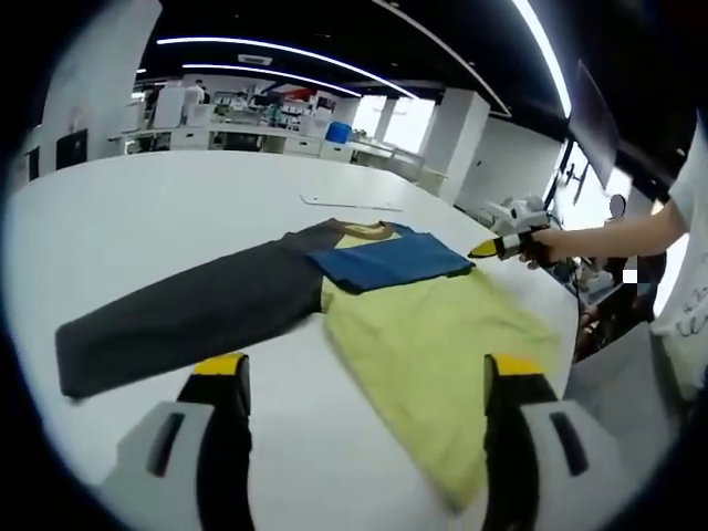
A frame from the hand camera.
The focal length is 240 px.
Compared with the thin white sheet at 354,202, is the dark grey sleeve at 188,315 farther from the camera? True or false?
False.
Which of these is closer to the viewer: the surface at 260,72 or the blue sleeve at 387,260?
blue sleeve at 387,260
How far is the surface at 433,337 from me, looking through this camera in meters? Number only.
0.24
